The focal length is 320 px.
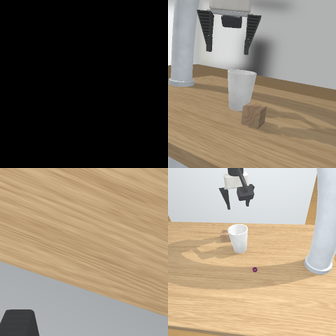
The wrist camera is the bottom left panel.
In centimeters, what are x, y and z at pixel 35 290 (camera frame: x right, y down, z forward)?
(-10.0, 7.9, 68.3)

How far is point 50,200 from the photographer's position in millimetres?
245

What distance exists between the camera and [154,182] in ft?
0.753

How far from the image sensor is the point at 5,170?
0.234 metres

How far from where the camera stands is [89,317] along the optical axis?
2.241 ft

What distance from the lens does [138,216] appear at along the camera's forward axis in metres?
0.248

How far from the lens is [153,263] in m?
0.275

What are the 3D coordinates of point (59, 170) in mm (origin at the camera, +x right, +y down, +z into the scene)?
(-17, -58, 230)

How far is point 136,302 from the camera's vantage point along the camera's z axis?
12.01 inches

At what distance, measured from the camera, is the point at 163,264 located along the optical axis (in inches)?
10.82

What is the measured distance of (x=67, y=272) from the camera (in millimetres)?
287

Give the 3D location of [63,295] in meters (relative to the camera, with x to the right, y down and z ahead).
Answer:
(-0.043, 0.094, 0.701)

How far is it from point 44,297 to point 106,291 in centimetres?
39.6
